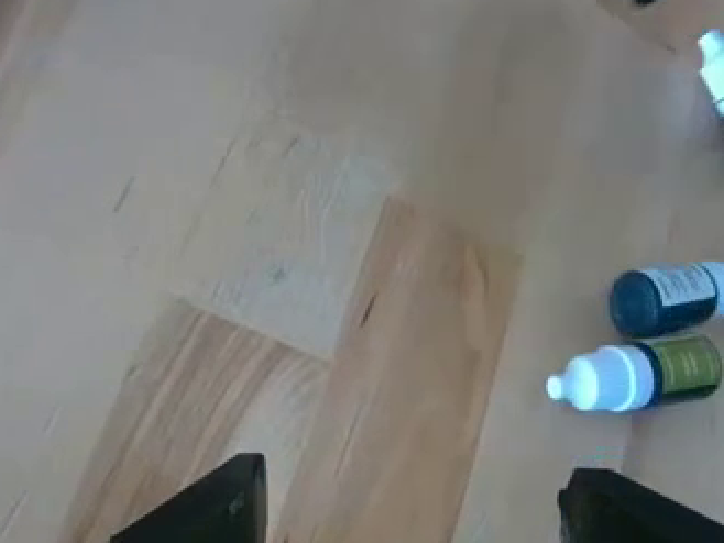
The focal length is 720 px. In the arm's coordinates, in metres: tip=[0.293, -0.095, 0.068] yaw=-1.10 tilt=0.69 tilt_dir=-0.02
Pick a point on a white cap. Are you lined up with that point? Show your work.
White cap: pixel (606, 381)
Spot straight below the gripper: (302, 510)
Offset right in the picture ≈ 0.075 m
Offset up in the picture ≈ 0.033 m
Picture right, in the arm's axes = (cos(yaw), sin(yaw)) = (cos(-1.10), sin(-1.10)) = (0.454, -0.891)
Picture up, in the arm's axes = (-sin(yaw), cos(yaw)) = (0.891, 0.454)
Move = offset right × picture right + offset up × picture up = 0.075 × (0.454, -0.891) + 0.033 × (0.891, 0.454) = (0.063, -0.052) m
New position = tip + move = (0.293, -0.095) + (0.063, -0.052) = (0.356, -0.147) m
Length of the move = √(0.063² + (-0.052)²) = 0.082 m
Lined up (within 0.02 m)? 0.082 ≥ 0.02, so no
